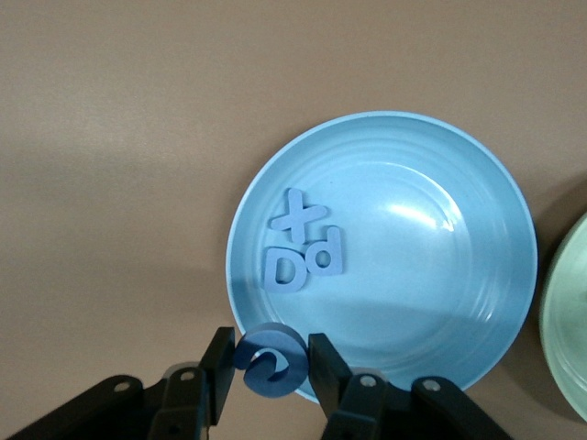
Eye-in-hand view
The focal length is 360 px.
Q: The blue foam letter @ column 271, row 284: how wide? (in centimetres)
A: Approximately 2.8 centimetres.
